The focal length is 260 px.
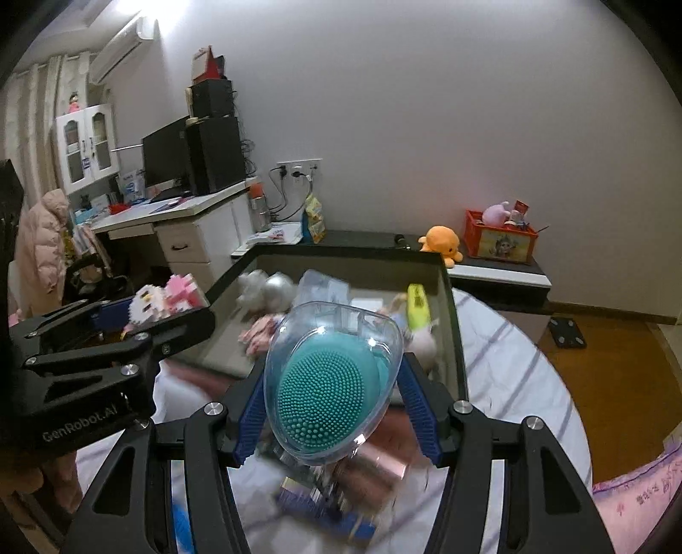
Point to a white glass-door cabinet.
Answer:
(85, 145)

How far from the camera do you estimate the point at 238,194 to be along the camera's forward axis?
115.9cm

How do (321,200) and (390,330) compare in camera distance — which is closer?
(390,330)

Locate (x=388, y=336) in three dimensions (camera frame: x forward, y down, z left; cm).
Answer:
(11.1, 1.9, -2.3)

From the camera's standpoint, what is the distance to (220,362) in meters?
0.26

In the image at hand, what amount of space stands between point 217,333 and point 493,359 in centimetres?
31.6

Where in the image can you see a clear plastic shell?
(328,384)

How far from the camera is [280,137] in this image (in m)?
1.14

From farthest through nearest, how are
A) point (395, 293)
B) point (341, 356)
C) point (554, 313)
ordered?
point (554, 313)
point (395, 293)
point (341, 356)

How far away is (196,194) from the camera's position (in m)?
1.05

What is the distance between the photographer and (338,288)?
1.004 ft

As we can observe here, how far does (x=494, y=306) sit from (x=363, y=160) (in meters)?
0.87

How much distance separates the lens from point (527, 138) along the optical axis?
816 mm

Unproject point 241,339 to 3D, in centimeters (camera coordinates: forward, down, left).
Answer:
(26.8, 5.2, 10.1)

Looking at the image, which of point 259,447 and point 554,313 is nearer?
point 259,447

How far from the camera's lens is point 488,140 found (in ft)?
2.93

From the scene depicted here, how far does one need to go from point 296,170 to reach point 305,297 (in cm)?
111.6

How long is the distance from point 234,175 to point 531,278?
4.730 feet

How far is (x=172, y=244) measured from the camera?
999 millimetres
